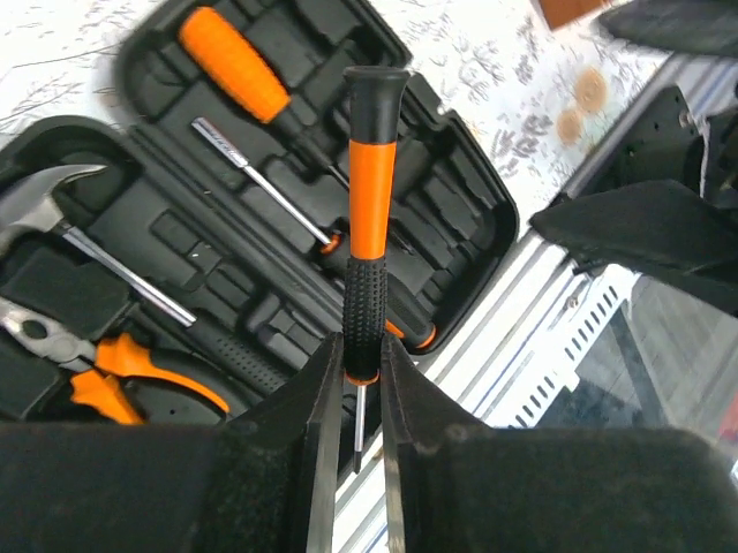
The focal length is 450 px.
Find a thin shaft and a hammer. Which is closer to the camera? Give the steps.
Thin shaft: pixel (201, 123), depth ≈ 24.0 cm
Hammer: pixel (29, 207), depth ≈ 21.0 cm
Comparison: 21.0 < 24.0
Answer: hammer
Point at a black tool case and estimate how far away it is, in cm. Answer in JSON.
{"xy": [186, 219], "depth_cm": 23.9}
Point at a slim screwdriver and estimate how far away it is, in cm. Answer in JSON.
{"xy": [375, 86], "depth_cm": 10.0}
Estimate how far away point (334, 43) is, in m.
0.27
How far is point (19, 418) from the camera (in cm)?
21.5
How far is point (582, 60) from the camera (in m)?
0.38
